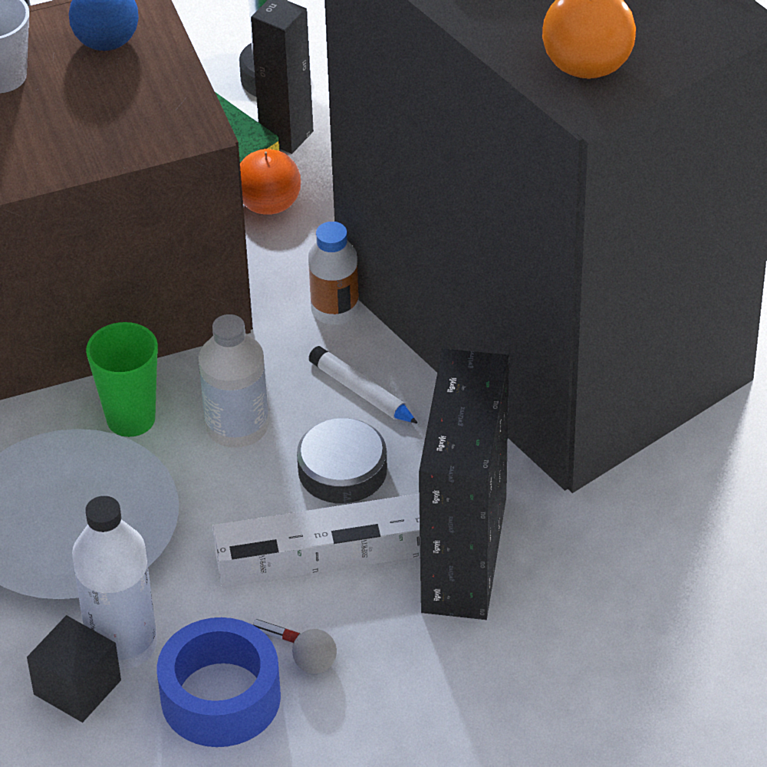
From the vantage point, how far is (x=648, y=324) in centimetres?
263.1

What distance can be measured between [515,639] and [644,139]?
1.581 feet

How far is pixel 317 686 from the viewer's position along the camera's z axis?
8.476 feet

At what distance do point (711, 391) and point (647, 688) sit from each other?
0.34 metres

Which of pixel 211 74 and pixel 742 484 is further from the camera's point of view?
pixel 211 74

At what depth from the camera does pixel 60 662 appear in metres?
2.54

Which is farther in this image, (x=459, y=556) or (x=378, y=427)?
(x=378, y=427)

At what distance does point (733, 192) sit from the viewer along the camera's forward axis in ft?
8.49

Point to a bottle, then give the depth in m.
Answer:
[333, 275], 2.831 m

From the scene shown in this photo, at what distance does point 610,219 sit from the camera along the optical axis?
2486mm

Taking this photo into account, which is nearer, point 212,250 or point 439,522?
point 439,522

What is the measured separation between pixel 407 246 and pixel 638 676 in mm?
476

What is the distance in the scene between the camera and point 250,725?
2.53 metres

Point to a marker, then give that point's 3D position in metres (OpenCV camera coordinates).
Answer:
(360,384), at (-0.022, 0.001, 2.804)

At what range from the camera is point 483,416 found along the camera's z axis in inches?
99.57

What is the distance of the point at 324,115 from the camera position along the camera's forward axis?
10.137 feet

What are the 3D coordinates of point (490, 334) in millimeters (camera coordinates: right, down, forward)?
(100, -46, 2700)

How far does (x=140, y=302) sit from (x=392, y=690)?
18.87 inches

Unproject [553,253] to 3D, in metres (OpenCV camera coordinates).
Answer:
(0.149, -0.114, 2.525)
